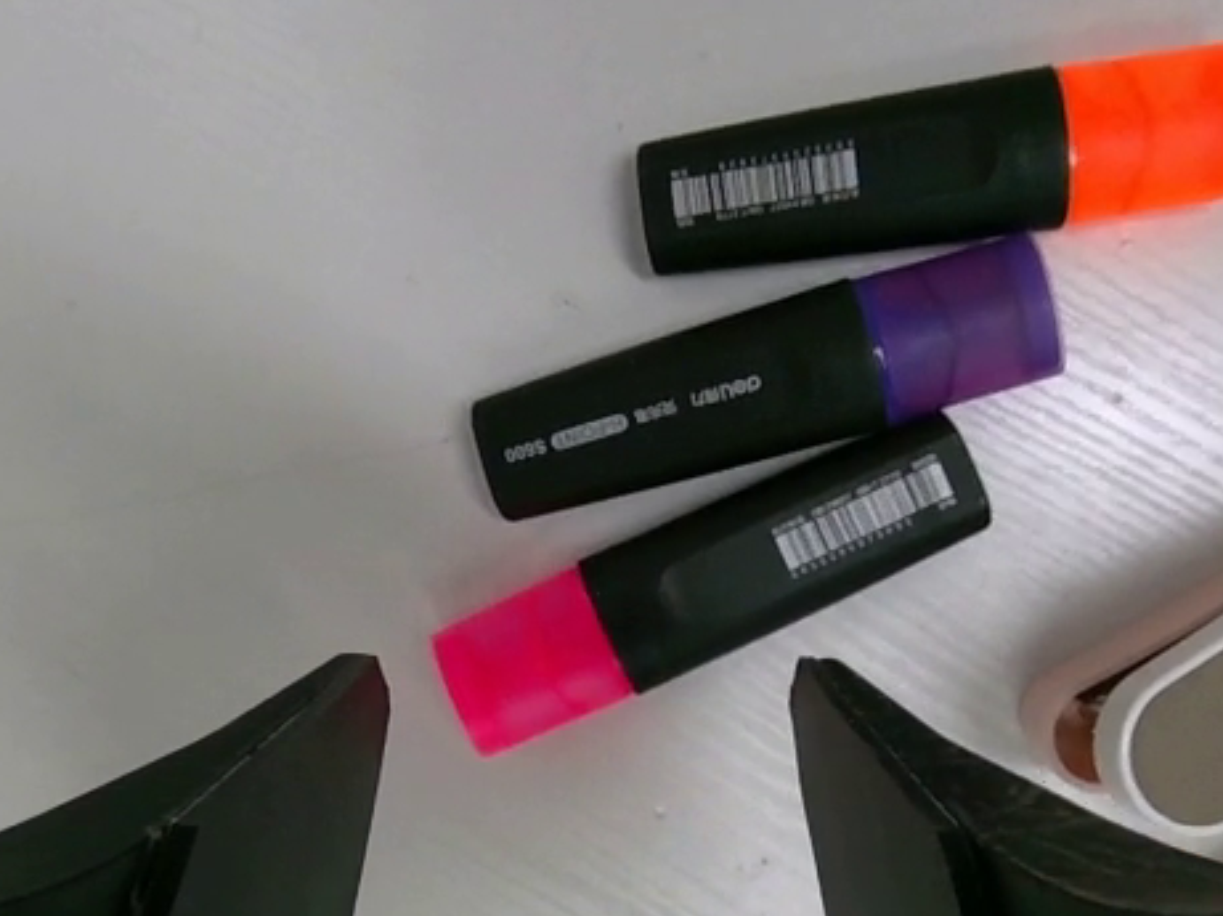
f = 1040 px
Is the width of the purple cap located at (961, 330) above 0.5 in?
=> yes
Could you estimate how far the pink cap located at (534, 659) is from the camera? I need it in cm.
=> 19.0
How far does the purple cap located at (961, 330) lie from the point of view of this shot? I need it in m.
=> 0.177
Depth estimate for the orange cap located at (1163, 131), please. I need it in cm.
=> 17.1
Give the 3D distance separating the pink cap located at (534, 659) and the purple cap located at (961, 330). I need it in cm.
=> 9.4
